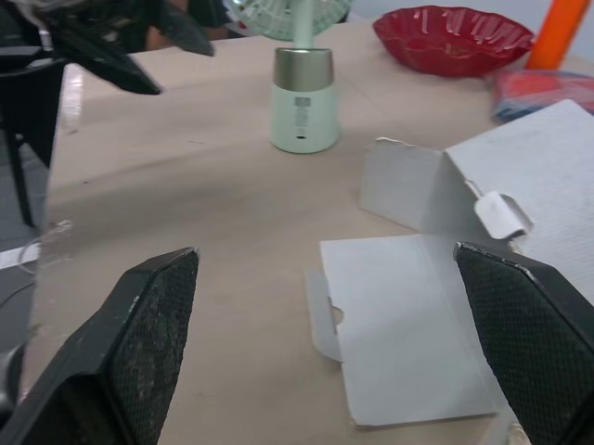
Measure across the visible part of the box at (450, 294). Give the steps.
Physical size ≈ 16.7 cm
Edges: (450, 147), (450, 417)
Size in pixels = 417 − 147 = 270 px
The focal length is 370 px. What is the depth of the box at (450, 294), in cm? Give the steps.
Distance from the camera = focal length × physical size ÷ size in pixels = 370 × 16.7 ÷ 270 = 22.9 cm
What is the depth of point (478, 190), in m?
0.215
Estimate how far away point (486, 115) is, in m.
0.453
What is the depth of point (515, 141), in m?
0.232
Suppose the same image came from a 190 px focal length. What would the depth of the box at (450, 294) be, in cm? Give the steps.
Distance from the camera = focal length × physical size ÷ size in pixels = 190 × 16.7 ÷ 270 = 11.8 cm
